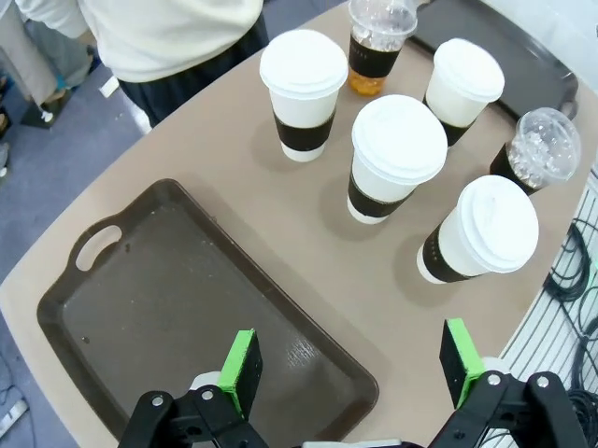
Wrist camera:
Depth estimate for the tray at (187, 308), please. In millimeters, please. Somewhere near 395 mm.
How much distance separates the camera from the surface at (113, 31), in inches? The camera is 17.9 in from the surface at (113, 31).
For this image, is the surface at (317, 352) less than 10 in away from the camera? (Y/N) N
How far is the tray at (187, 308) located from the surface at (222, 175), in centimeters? Close to 18.4 cm.
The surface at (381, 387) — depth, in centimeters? I'd estimate 37.3 cm.
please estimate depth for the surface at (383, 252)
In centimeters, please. It's about 42.5 cm away.
